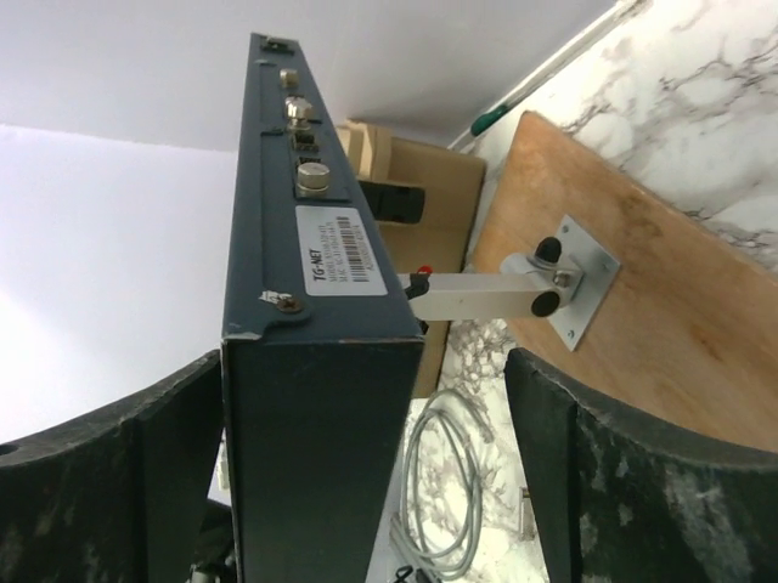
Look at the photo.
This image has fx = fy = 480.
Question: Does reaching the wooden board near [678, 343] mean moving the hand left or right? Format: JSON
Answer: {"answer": "right"}

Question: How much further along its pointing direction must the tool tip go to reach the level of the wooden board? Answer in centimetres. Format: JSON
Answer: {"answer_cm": 11.2}

